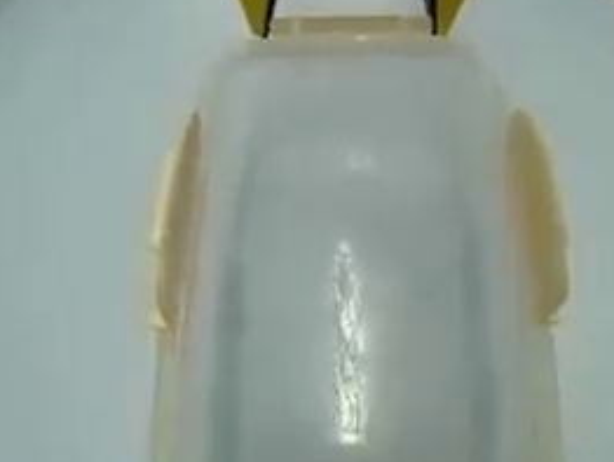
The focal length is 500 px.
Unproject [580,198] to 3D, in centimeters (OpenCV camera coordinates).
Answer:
(13.5, -2.1, 22.2)

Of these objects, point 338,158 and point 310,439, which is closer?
point 310,439

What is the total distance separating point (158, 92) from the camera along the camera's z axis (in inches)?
11.04

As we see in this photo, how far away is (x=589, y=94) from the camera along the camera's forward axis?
0.839 ft

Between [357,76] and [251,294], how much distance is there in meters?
0.143

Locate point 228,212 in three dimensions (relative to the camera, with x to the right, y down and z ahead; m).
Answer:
(-0.034, -0.009, 0.215)

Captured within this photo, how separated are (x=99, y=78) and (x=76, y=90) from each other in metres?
0.017

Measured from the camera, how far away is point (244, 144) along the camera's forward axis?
24.9 cm

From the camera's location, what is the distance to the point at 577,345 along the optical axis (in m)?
0.187

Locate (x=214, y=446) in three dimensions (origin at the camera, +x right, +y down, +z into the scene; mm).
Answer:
(-39, 84, 183)

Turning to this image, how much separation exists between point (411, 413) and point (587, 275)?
0.112 metres

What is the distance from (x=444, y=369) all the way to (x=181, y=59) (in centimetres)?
23.8

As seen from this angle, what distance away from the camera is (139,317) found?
0.701 ft

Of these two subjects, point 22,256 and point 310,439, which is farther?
point 22,256

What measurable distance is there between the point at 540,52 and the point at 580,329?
0.180 meters

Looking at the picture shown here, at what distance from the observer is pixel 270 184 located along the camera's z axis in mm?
235

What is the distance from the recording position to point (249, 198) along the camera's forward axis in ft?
0.744

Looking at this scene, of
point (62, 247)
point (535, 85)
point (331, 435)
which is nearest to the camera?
point (331, 435)

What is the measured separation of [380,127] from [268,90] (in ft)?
0.219

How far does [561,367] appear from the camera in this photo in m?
0.184

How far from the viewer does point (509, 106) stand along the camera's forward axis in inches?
9.91

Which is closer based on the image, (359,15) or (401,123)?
(401,123)

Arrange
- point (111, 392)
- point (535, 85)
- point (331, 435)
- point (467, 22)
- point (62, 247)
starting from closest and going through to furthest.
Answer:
point (331, 435), point (111, 392), point (62, 247), point (535, 85), point (467, 22)
